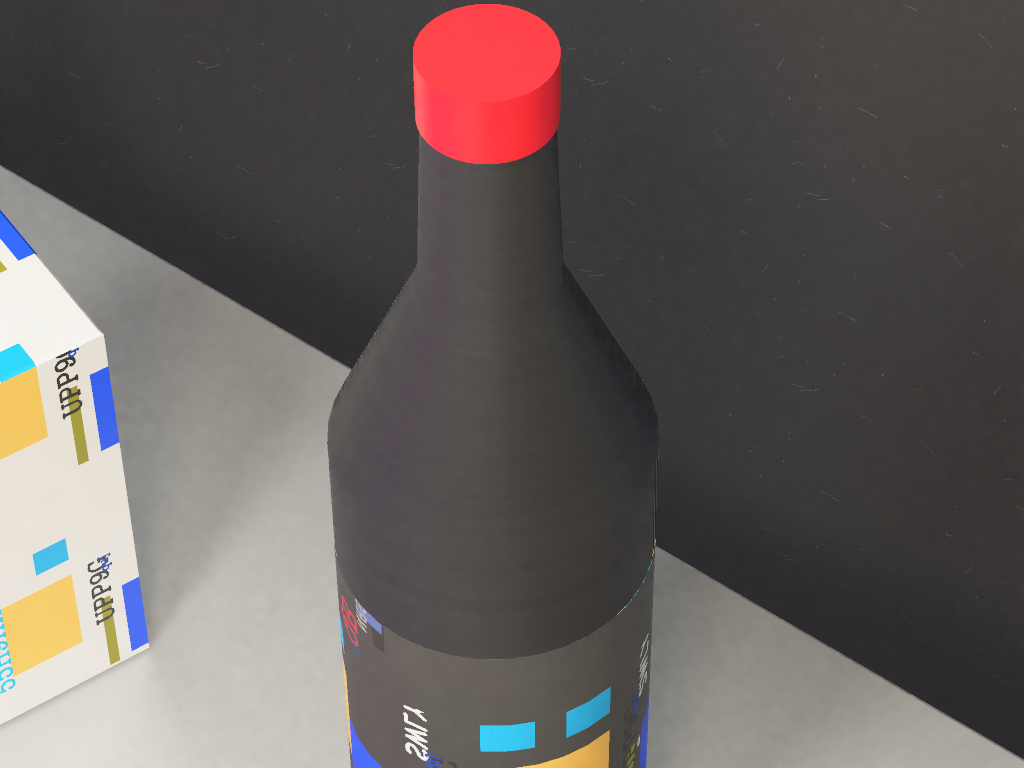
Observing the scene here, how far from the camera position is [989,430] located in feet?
3.40

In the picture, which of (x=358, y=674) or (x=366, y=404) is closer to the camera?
(x=366, y=404)

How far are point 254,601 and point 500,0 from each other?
0.24 meters

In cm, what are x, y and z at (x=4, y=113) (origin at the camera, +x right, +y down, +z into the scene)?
(-20.8, -11.1, 131.9)

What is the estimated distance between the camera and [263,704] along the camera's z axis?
91.5 cm

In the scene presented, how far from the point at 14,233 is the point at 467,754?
0.654 feet

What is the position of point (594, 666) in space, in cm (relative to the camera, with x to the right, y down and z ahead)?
(1.9, 6.6, 75.1)

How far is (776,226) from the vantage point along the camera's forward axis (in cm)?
104.4

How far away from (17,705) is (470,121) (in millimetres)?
328

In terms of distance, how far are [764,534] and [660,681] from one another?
0.24 metres

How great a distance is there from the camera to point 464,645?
73.3 centimetres

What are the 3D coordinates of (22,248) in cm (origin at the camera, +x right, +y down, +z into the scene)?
(-13.0, -3.6, 85.2)

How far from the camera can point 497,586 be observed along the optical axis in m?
0.72

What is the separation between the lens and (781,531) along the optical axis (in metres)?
1.15

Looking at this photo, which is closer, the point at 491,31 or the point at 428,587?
the point at 491,31

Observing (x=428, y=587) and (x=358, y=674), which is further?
(x=358, y=674)

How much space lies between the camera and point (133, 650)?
924mm

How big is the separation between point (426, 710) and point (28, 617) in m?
0.17

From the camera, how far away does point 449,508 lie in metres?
0.71

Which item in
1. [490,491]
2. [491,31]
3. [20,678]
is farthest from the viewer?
[20,678]

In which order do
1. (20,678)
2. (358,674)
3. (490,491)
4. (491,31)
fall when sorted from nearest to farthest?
(491,31)
(490,491)
(358,674)
(20,678)

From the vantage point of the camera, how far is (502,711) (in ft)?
2.46

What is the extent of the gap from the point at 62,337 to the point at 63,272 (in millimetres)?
206
